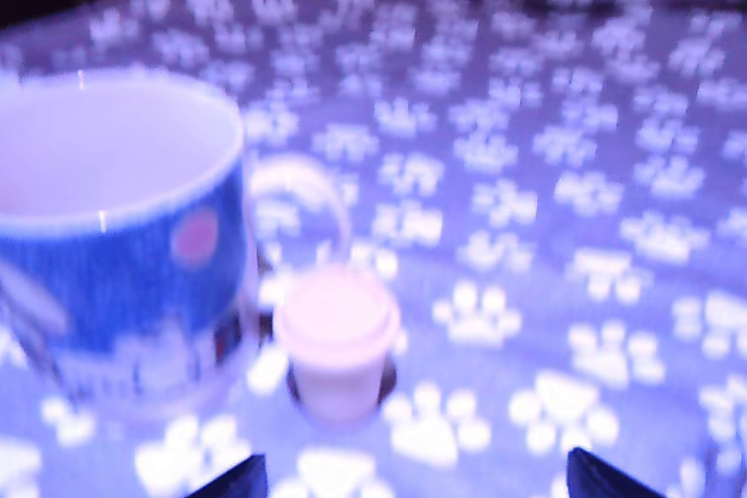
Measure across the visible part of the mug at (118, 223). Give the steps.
Actual span ≈ 9.0 cm
Opposite edges: (16, 337), (230, 99)
Span in the image = √((230 - 16)² + (337 - 99)²) = 320 px
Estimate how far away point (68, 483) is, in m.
0.188
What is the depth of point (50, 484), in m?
0.187
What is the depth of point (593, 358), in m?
0.226
